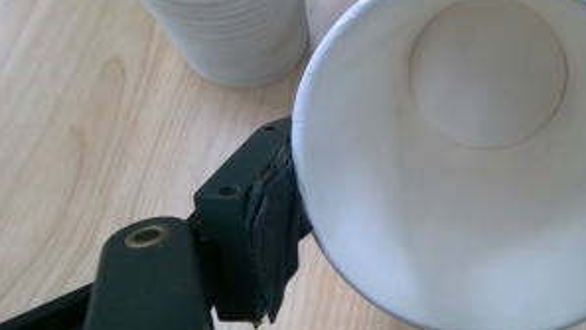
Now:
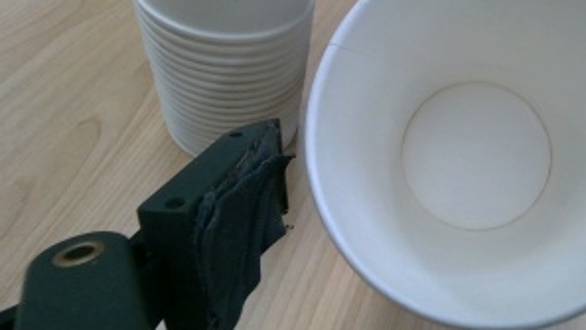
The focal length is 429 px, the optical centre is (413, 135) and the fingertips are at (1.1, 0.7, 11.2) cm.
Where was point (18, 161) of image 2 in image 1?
[64, 110]
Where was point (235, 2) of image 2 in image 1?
out of view
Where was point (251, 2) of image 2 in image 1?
out of view
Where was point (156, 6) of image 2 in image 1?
out of view
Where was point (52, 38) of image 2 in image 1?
out of view
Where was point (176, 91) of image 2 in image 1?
[179, 32]
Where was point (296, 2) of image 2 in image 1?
out of view
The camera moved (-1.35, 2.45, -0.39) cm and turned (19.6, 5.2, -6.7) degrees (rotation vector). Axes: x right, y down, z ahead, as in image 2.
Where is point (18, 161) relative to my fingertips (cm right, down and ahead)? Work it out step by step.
Match in image 1: (64, 110)
Lens distortion: small
With the camera's turn undone = (64, 110) rotated by (-19.6, -5.2, 6.7) degrees = (-19, 215)
Disparity in y = 215 - 161 = 54 px
Pixels from centre = 215 - 135 = 80 px
Depth = (focal length * move down - pixels from centre * move ahead) / disparity = (429 * 2.45 - 80 * (-0.39)) / 54 = (1051.05 - (-31.2)) / 54 = 1082.25 / 54 = 20.0 cm
Right of the camera: about -18.6 cm
Down from the camera: about 1.2 cm
Offset = (right, down, depth) - fingertips = (-18.6, 1.2, 20.0) - (1.1, 0.7, 11.2) = (-19.7, 0.5, 8.8) cm
Between the fingers? no
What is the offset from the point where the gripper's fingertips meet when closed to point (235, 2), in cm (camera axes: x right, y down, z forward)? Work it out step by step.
Match in image 1: out of view, so can't triangulate
Estimated depth: about 15.1 cm
Right of the camera = (x - centre x) * depth / focal length = (235 - 413) * 15.1 / 429 = -6.3 cm
Down from the camera = (y - centre y) * depth / focal length = (2 - 135) * 15.1 / 429 = -4.7 cm
Offset = (right, down, depth) - fingertips = (-6.3, -4.7, 15.1) - (1.1, 0.7, 11.2) = (-7.4, -5.4, 3.9) cm
Between the fingers? no
